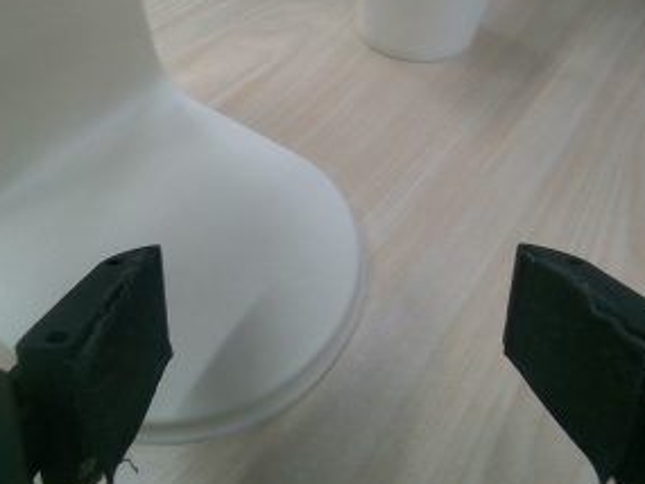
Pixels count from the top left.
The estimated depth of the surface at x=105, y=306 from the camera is 72 millimeters.
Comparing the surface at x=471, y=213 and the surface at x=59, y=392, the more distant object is the surface at x=471, y=213.
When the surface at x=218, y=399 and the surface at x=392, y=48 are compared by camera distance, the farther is the surface at x=392, y=48.
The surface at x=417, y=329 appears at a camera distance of 144 millimeters.
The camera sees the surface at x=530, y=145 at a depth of 196 millimeters.
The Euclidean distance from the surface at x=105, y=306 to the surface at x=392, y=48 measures 190 millimeters.
